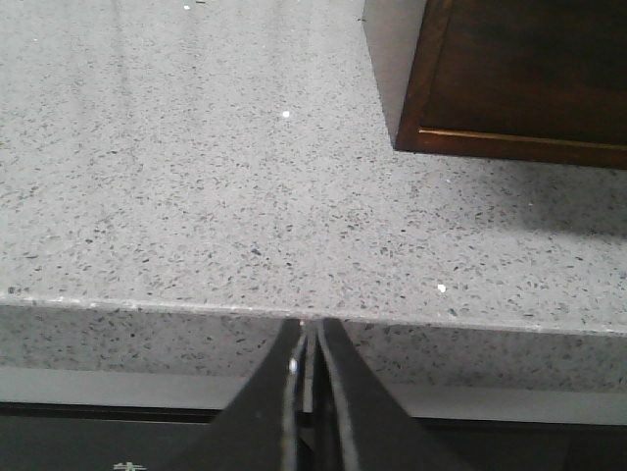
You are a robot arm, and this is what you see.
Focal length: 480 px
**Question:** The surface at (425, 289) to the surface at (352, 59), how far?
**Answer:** Around 24.9 cm.

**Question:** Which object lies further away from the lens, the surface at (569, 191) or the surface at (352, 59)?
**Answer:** The surface at (352, 59).

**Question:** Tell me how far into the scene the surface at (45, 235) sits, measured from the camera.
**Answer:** Around 19.7 cm.

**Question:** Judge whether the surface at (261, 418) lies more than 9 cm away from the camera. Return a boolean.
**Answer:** False

